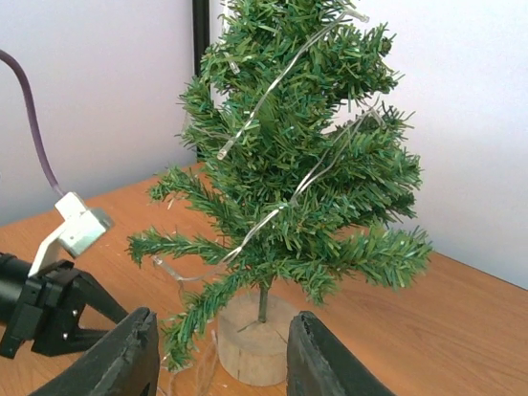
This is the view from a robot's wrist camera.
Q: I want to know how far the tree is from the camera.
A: ~25.1 centimeters
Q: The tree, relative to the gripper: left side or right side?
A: right
